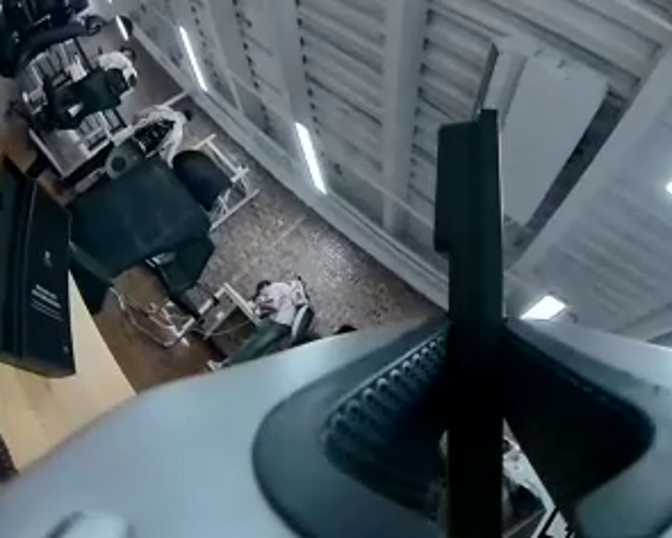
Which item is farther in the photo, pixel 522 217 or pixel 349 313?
pixel 349 313

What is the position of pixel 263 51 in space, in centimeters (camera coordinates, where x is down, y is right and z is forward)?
(-274.7, -115.6, 417.7)

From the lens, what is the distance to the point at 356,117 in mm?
3645

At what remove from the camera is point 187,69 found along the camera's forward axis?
5713 mm

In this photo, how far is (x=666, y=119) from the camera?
46.96 inches

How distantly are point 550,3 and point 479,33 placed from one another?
563 millimetres

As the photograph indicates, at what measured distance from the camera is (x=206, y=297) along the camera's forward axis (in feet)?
15.399

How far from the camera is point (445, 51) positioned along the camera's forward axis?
2.077 meters

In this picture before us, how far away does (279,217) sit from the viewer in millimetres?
5209

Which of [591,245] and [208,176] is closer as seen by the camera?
[208,176]

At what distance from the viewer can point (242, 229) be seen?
514.6cm

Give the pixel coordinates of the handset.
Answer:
(23,279)

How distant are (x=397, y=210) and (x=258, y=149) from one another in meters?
2.660

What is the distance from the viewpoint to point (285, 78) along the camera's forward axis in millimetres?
3701

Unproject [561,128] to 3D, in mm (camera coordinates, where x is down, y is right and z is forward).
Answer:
(-755, 1248, 1543)

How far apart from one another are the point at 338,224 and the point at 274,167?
139.0cm

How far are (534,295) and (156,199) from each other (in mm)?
3644
